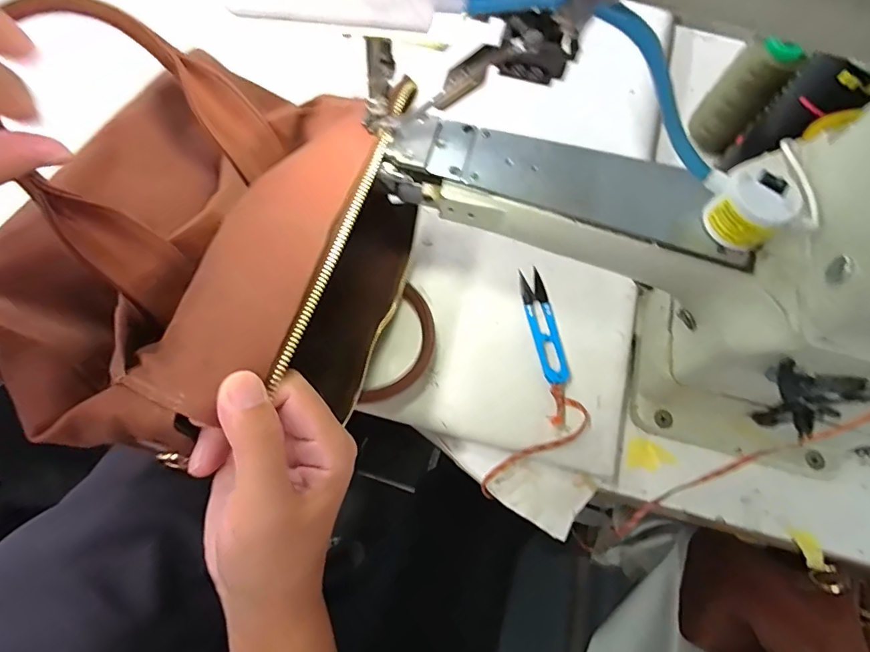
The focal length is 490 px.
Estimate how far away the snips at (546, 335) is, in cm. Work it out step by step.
Edge pixels: (522, 272), (556, 385)
Physical size ≈ 9.5 cm
Size in pixels = √((556 − 522)² + (385 − 272)²) = 118 px
Depth = focal length × physical size / size in pixels = 490 × 9.5 / 118 = 39.4 cm
